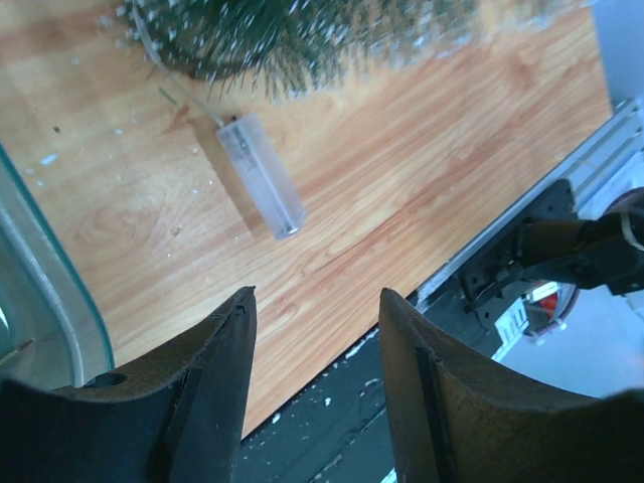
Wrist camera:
Q1. What is the true 3D distance from the surface at (372, 203) to the surface at (493, 405)? (Unit: millimeters) Roughly is fine.
A1. around 297 mm

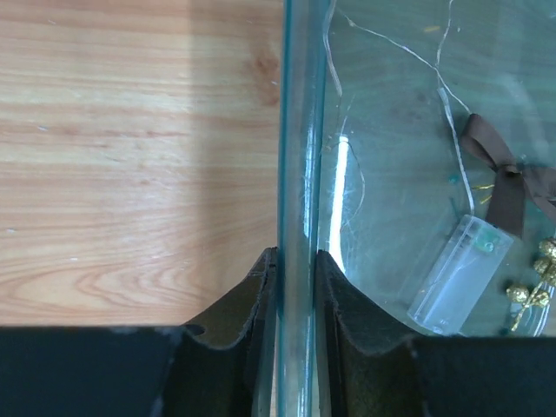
Q2. What is the true 3D distance from the surface at (189, 161) to the surface at (271, 114)? (Unit: millimeters) Roughly is fine.
A2. around 51 mm

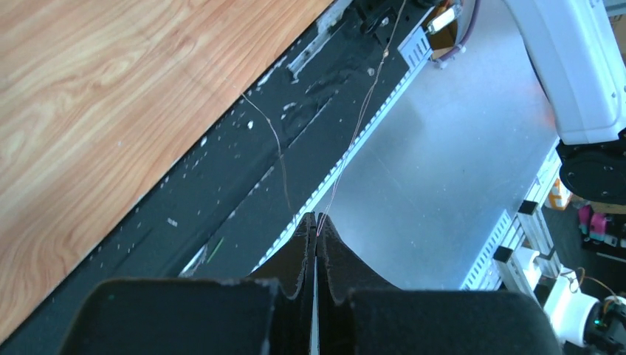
Q3. What is the true 3D distance from the surface at (134, 131) to the surface at (545, 79)? (Unit: millimeters) Roughly is fine.
A3. around 379 mm

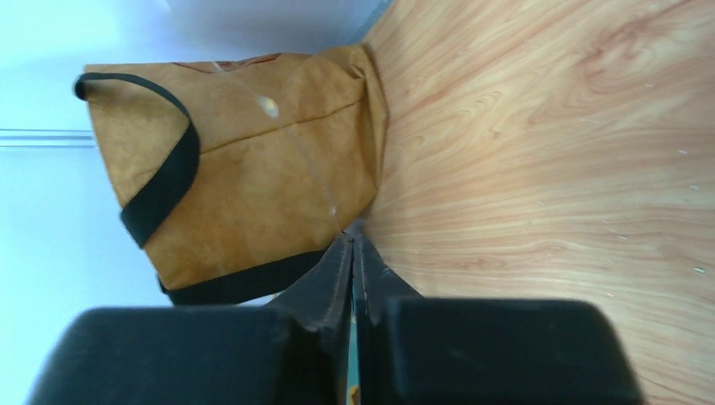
Q4. What is the true 3D distance from the surface at (368, 223) to the surface at (188, 63)? (Unit: millimeters) Roughly is fine.
A4. around 284 mm

